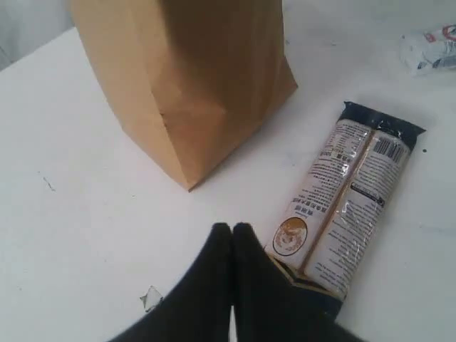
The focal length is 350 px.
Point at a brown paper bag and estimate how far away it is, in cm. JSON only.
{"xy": [192, 73], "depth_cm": 27.5}
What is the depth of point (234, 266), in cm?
9.1
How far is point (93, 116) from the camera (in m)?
0.519
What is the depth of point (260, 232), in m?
0.396
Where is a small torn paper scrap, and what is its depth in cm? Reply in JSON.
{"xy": [152, 298], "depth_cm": 37.2}
